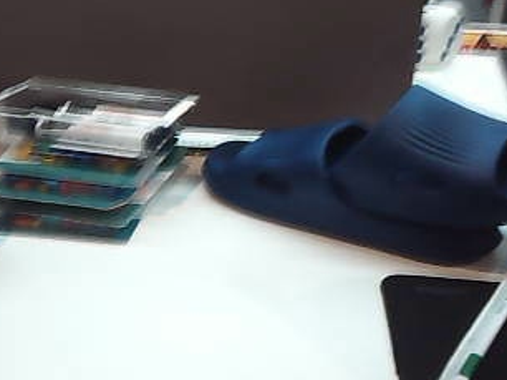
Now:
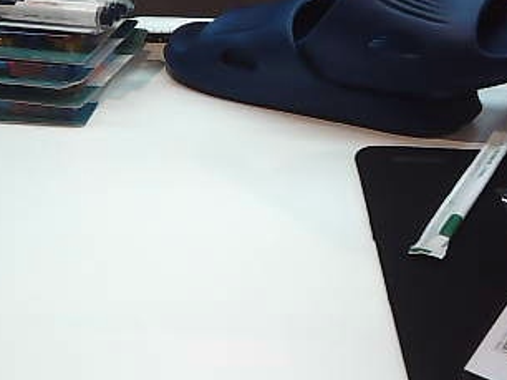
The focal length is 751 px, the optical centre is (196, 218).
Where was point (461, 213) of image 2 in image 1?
[480, 352]
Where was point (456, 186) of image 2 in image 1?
[475, 324]
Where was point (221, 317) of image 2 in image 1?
out of view
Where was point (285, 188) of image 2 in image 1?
[314, 316]
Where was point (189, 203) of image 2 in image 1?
[224, 328]
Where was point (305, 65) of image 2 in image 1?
[335, 193]
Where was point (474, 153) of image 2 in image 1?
[494, 287]
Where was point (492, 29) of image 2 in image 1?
out of view
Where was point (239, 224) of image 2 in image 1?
[270, 353]
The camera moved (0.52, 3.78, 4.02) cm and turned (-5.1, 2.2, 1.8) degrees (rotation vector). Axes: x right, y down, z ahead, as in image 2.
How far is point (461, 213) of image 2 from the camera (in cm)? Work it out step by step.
In image 1: (480, 352)
Lens distortion: small
Without the rotation = (480, 352) rotated by (5.1, -2.2, -1.8) degrees = (447, 274)
Parallax in y = 274 - 213 = 61 px
Pixels from centre = 274 - 218 = 56 px
Depth = (focal length * move down - pixels from centre * move ahead) / parallax = (751 * 3.78 - 56 * 4.02) / 61 = (2838.78 - 225.12) / 61 = 2613.66 / 61 = 42.8 cm
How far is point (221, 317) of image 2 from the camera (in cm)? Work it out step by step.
In image 1: out of view, so can't triangulate
Depth ~ 37.0 cm
